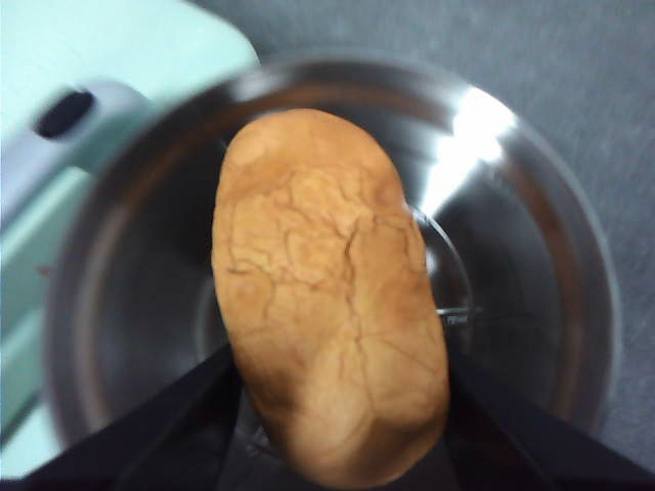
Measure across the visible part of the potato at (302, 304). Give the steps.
True span ≈ 4.7 cm
Endpoints: (225, 321), (428, 277)
Span in pixels = sqrt((428 - 225)^2 + (321 - 277)^2) = 208 px
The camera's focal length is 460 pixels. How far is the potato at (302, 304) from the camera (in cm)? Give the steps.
Depth = focal length * true span / span in pixels = 460 * 4.7 / 208 = 10.4 cm
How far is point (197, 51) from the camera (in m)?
0.21
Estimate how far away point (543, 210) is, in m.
0.14
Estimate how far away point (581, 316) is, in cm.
13.1
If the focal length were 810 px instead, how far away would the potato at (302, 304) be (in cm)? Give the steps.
Depth = focal length * true span / span in pixels = 810 * 4.7 / 208 = 18.3 cm
